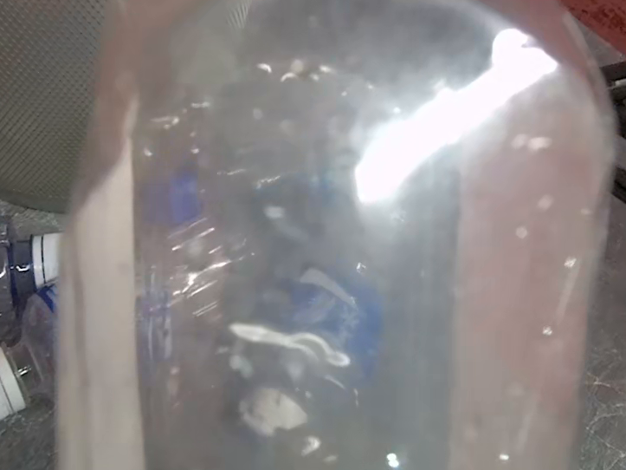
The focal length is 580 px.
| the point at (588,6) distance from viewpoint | 71.7 cm |
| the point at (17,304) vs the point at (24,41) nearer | The point at (24,41) |
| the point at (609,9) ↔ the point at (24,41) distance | 68.2 cm |
